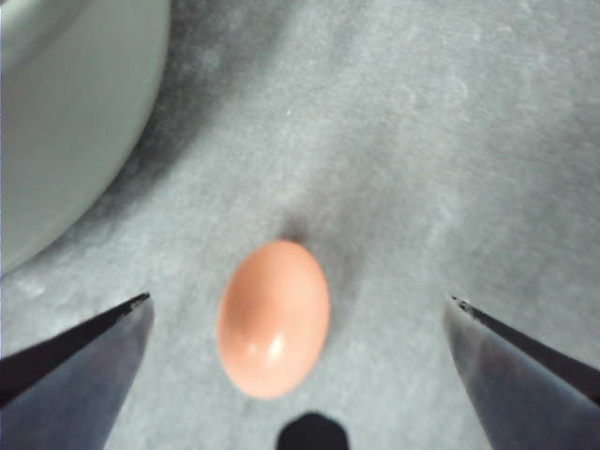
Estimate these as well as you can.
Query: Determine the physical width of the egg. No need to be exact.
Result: about 4 centimeters
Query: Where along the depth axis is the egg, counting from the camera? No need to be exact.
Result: about 15 centimeters
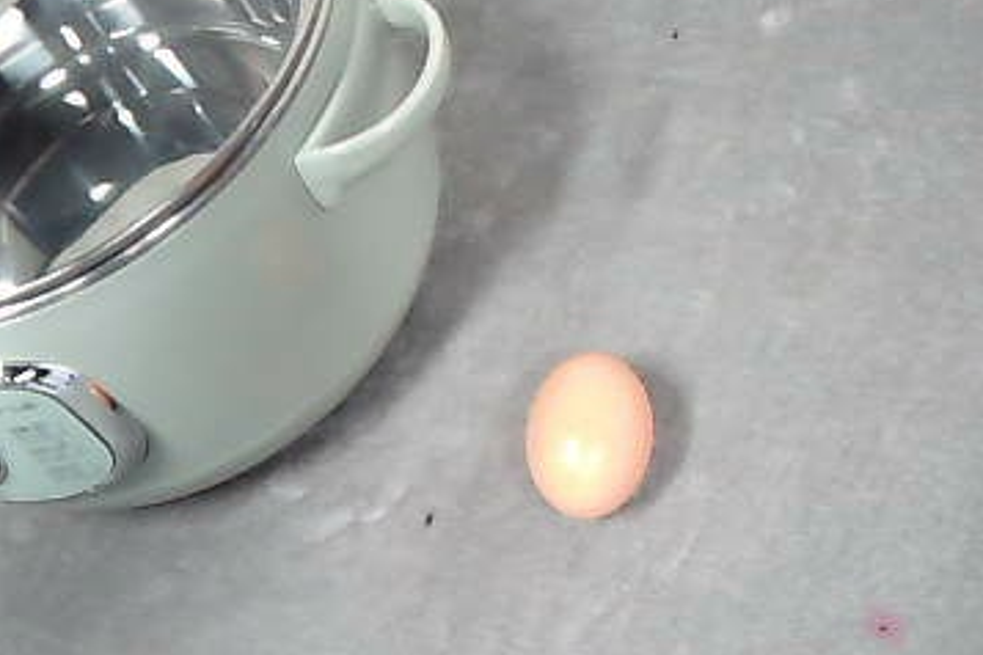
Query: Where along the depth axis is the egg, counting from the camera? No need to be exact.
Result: about 40 centimeters
